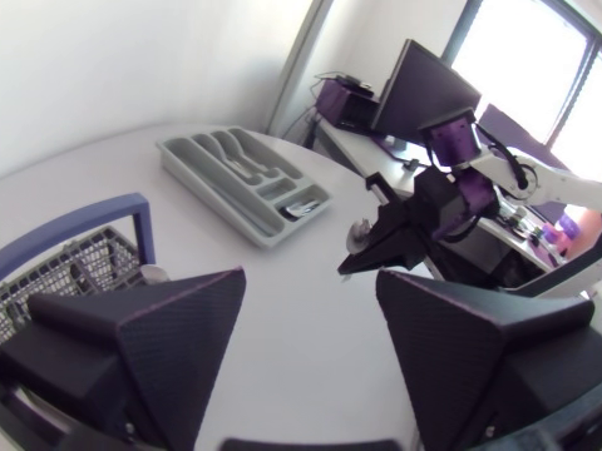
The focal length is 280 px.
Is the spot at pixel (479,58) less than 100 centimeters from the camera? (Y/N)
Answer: N.
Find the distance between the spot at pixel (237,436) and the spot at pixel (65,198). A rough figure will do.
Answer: 49 centimeters.
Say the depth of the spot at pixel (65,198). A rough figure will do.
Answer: 40 centimeters.
